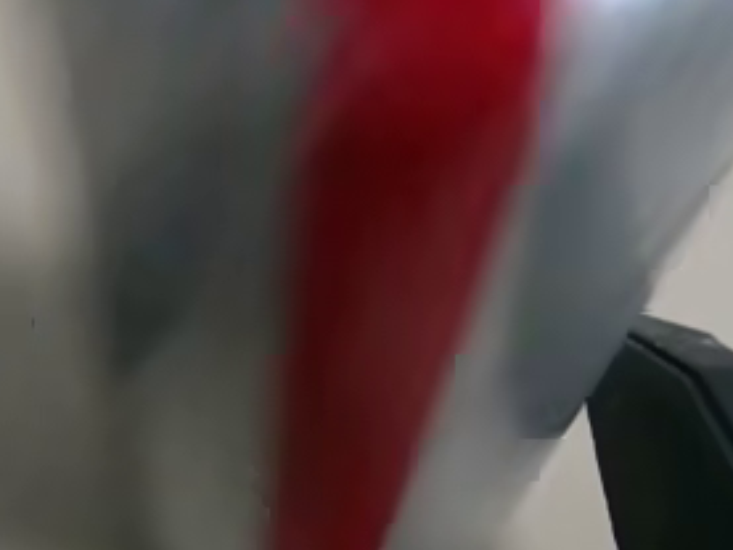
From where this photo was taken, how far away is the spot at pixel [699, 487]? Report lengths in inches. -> Around 3.9in
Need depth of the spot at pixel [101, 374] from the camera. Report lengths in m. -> Around 0.151m
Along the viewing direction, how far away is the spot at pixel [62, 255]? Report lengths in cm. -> Around 16.3cm
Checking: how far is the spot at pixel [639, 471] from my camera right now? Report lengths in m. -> Around 0.111m
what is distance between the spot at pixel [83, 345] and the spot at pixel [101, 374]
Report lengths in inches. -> Around 0.2in
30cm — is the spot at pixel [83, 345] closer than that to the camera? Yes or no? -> Yes
